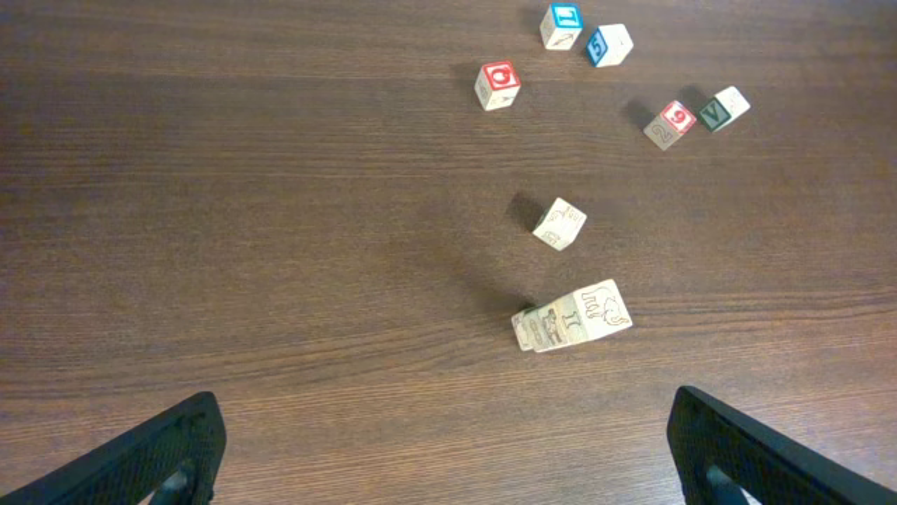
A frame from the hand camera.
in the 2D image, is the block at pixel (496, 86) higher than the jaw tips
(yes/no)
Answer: Yes
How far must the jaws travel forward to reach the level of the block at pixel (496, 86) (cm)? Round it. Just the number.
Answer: 38
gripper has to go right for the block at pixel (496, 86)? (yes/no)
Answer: Yes
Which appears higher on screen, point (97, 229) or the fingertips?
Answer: Point (97, 229)
